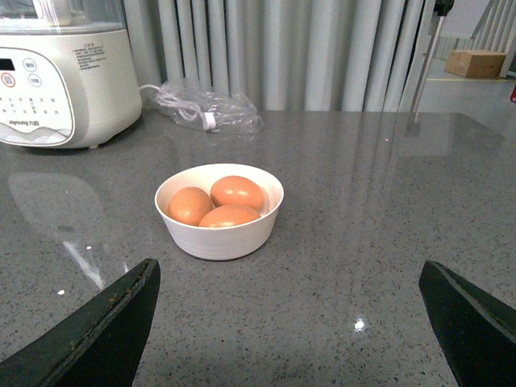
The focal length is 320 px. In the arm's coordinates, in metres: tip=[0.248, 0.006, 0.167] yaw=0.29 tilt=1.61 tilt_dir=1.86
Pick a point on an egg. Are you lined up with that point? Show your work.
Egg: at (237, 191)
Where the gripper would land if it went straight down: below the picture
Offset right in the picture ≈ -0.032 m
Offset up in the picture ≈ 0.207 m
Picture right, in the arm's axes = (cos(yaw), sin(yaw)) = (cos(0.29), sin(0.29)) = (0.958, 0.286)
Picture up, in the arm's axes = (-sin(yaw), cos(yaw)) = (-0.286, 0.958)
Move = offset right * picture right + offset up * picture up = -0.032 * (0.958, 0.286) + 0.207 * (-0.286, 0.958) = (-0.090, 0.189) m
Target = tip + move = (0.248, 0.006) + (-0.090, 0.189) = (0.158, 0.195) m
Length of the move = sqrt((-0.090)^2 + 0.189^2) = 0.209 m
Lined up (within 0.02 m)? 0.209 >= 0.02, so no
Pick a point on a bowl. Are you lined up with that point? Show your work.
Bowl: at (220, 239)
Where the gripper would land if it went straight down: below the picture
Offset right in the picture ≈ -0.041 m
Offset up in the picture ≈ 0.135 m
Picture right, in the arm's axes = (cos(yaw), sin(yaw)) = (cos(0.29), sin(0.29)) = (0.958, 0.286)
Picture up, in the arm's axes = (-sin(yaw), cos(yaw)) = (-0.286, 0.958)
Move = offset right * picture right + offset up * picture up = -0.041 * (0.958, 0.286) + 0.135 * (-0.286, 0.958) = (-0.078, 0.118) m
Target = tip + move = (0.248, 0.006) + (-0.078, 0.118) = (0.170, 0.124) m
Length of the move = sqrt((-0.078)^2 + 0.118^2) = 0.141 m
Lined up (within 0.02 m)? 0.141 >= 0.02, so no
